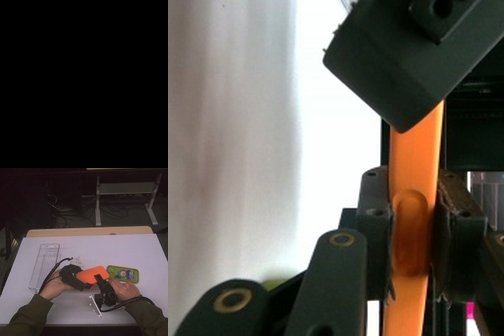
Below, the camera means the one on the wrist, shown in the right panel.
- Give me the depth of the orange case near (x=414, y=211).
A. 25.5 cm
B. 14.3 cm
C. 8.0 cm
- C
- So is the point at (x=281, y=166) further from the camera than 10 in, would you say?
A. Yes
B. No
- B
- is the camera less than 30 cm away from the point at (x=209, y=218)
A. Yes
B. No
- A
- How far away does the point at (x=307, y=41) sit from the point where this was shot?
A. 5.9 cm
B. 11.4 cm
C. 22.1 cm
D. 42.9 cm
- C
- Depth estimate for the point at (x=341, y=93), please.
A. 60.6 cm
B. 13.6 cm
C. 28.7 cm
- C
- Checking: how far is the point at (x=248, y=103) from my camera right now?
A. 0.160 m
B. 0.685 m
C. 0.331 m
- A
